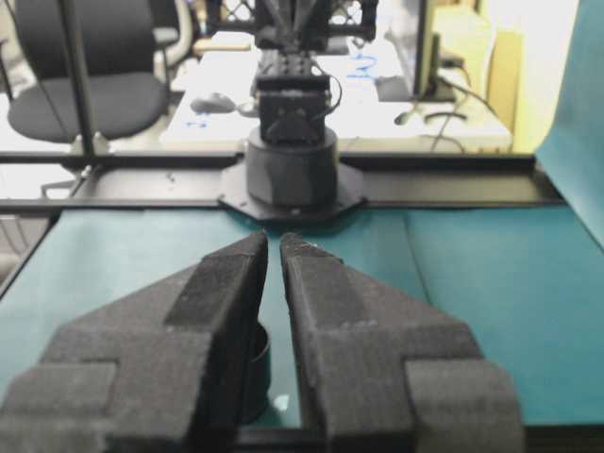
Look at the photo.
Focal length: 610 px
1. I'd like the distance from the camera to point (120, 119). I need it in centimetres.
166.4cm from the camera.
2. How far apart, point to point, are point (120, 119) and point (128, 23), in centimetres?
Straight line: 40.0cm.
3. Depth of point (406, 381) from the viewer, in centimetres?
7.4cm.
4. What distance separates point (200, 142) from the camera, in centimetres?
Point (200, 142) sits about 113.0cm away.
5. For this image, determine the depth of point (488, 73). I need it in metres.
Somewhere near 1.869m.
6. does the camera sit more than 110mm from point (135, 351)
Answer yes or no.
No
